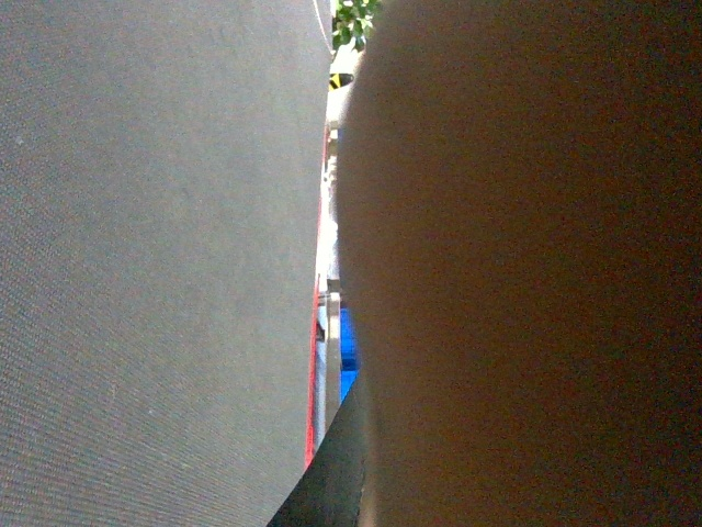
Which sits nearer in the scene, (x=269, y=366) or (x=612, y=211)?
(x=612, y=211)

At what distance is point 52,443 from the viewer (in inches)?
7.53

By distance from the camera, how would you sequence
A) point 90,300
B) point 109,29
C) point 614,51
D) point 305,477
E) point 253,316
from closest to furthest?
1. point 614,51
2. point 305,477
3. point 90,300
4. point 109,29
5. point 253,316

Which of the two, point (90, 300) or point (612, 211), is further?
point (90, 300)

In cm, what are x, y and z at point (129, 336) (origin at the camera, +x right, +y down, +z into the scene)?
(-13.0, 3.5, 24.7)

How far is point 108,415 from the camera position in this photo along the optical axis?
223 millimetres

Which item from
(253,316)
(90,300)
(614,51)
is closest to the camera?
(614,51)

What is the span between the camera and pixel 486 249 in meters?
0.04

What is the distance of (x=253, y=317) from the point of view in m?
0.42

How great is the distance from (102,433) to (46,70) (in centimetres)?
18.2

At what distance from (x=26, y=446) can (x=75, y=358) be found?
0.138 ft

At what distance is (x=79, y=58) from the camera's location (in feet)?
0.79

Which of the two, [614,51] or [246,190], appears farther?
[246,190]

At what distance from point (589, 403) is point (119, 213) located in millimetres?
271

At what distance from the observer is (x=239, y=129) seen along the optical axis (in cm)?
46.5

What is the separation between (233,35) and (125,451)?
443 millimetres

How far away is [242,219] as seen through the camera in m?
0.44

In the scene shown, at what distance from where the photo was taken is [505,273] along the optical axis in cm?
4.3

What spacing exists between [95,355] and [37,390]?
3.4 cm

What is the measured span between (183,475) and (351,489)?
250 millimetres

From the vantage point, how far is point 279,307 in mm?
498

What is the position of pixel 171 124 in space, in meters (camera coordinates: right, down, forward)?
(-0.141, -0.110, 0.327)

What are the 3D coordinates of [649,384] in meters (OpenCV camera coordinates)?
(0.025, 0.010, 0.039)
